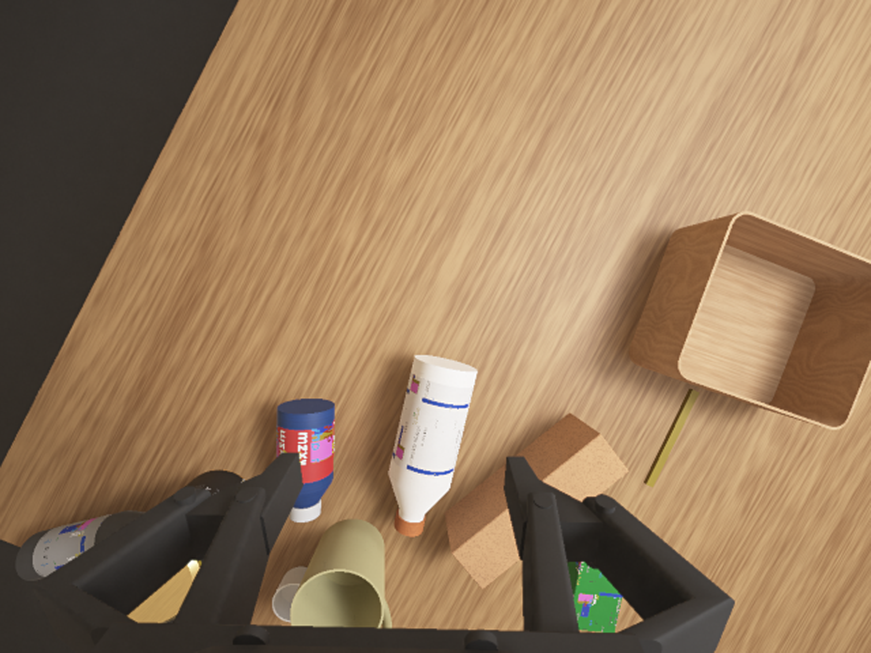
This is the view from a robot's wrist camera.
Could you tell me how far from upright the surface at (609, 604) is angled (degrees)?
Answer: 90 deg
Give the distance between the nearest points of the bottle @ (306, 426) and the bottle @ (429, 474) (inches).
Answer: 2 in
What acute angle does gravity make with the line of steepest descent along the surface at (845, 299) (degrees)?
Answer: 0 deg
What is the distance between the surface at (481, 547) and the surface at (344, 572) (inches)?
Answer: 6 in
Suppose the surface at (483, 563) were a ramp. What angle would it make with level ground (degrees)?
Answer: 0 deg
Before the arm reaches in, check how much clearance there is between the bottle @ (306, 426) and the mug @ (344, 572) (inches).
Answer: 1 in
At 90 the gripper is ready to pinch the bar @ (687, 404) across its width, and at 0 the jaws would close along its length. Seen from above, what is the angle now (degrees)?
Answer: 66 deg
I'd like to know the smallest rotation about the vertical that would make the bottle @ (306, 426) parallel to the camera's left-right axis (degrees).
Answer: 88 deg
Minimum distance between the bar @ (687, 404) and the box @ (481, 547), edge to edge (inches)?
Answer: 3 in
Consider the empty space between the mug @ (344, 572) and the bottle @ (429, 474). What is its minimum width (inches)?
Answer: 1 in
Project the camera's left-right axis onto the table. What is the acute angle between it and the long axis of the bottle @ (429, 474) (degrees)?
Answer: 77 deg
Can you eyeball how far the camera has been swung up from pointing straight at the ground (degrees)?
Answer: 6 deg
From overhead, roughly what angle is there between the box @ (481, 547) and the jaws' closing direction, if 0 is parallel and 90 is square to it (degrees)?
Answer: 39 deg
